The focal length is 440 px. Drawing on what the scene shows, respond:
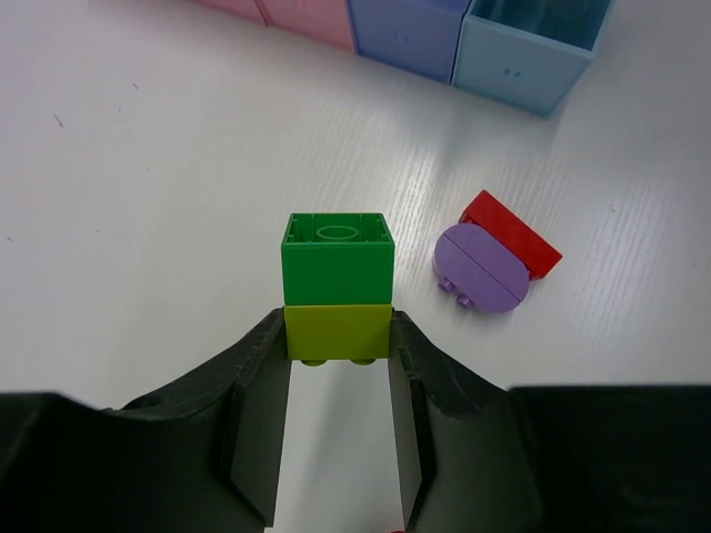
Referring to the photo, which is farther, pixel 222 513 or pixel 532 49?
pixel 532 49

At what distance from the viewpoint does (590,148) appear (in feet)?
0.972

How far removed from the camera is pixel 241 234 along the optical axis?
316 mm

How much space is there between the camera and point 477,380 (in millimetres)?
87

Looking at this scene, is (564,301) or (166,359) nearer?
(564,301)

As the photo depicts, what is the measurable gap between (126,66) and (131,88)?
0.066ft

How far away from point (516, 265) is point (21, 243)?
0.364 m

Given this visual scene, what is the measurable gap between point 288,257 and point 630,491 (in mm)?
100

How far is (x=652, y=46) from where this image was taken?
11.78 inches

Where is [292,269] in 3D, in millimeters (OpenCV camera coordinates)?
(-19, 1, 122)

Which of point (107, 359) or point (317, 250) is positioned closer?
point (317, 250)

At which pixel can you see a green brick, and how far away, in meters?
[337,258], 0.121 meters

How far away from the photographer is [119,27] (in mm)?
347

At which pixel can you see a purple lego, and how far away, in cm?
(480, 270), 26.6 cm

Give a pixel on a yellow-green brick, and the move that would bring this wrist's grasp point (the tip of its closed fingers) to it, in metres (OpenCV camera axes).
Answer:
(338,331), offset (0.000, 0.001, -0.020)

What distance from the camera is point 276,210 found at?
0.315 m

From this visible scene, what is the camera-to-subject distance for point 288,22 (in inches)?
12.55

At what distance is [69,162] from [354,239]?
12.44 inches

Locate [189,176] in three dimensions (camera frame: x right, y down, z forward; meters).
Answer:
(-0.128, -0.068, 0.325)

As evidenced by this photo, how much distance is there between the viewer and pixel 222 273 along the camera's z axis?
1.030 feet
